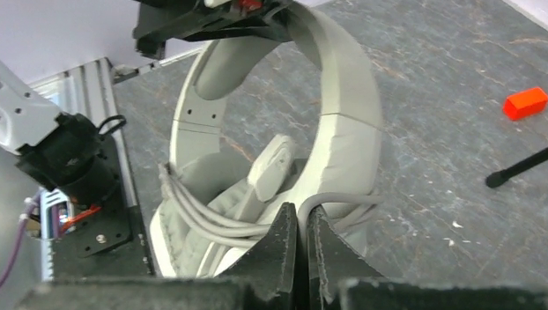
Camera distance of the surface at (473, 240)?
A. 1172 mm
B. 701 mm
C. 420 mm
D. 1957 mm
C

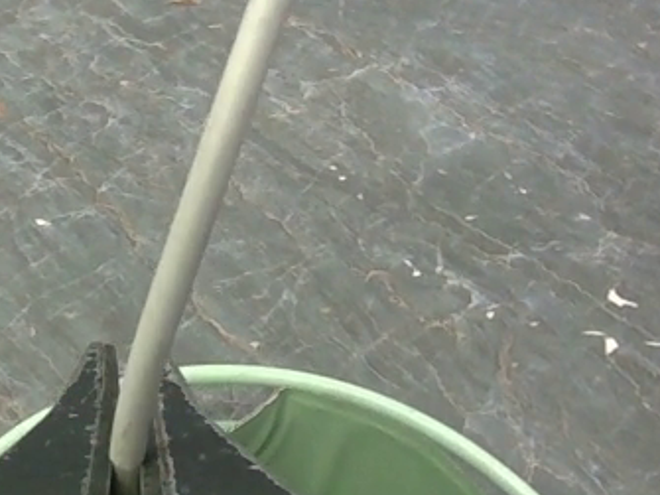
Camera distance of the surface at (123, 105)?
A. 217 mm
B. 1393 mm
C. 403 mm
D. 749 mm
C

